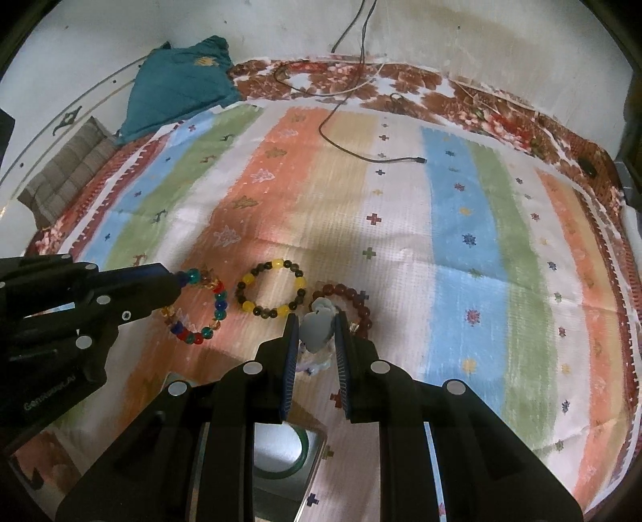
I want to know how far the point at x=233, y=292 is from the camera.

279mm

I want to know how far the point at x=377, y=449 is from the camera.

181mm

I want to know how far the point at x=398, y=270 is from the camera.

285mm

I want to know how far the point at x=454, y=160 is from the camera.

412mm

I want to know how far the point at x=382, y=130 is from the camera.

461mm

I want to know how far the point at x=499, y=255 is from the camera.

291mm

